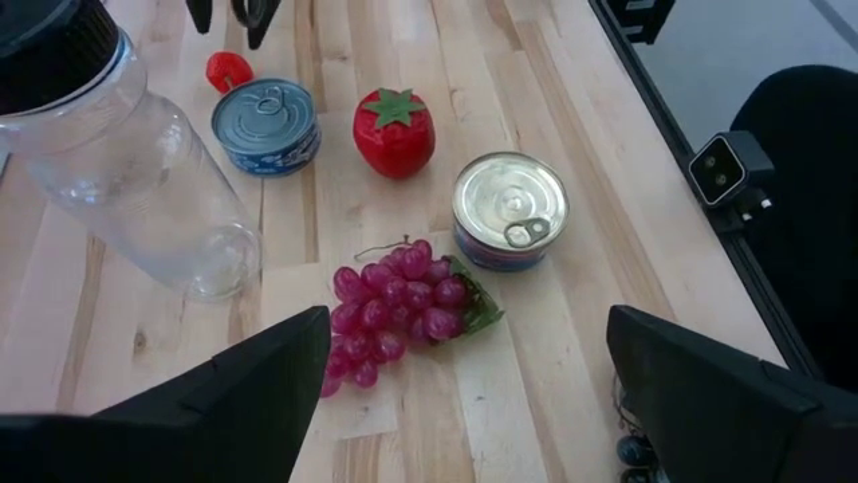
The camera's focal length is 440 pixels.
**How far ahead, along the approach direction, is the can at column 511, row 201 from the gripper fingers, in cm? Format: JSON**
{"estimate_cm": 21.1}

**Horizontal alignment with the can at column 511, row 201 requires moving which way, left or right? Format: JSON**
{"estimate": "right"}

